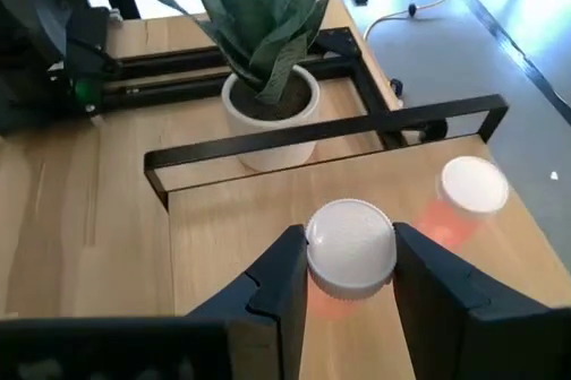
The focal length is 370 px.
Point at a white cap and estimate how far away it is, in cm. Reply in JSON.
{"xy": [349, 231], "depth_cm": 10.3}
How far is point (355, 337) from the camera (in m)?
0.167
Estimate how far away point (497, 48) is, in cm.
195.9
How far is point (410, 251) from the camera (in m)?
0.086
